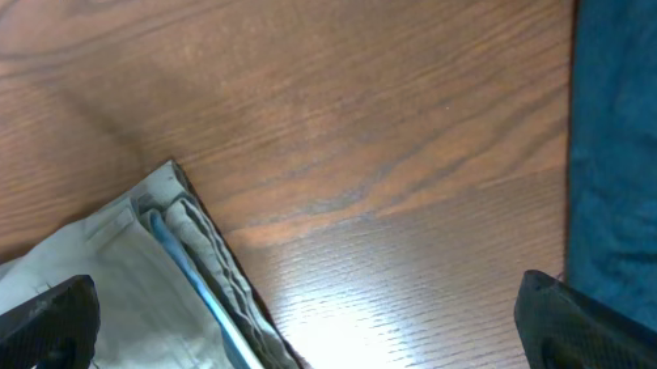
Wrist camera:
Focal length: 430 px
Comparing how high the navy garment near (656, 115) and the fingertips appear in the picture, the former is higher.
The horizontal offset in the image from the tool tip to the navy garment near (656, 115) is 21.6 centimetres to the right.
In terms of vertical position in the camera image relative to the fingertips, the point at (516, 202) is further up.
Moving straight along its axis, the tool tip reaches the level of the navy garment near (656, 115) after 17.5 centimetres.
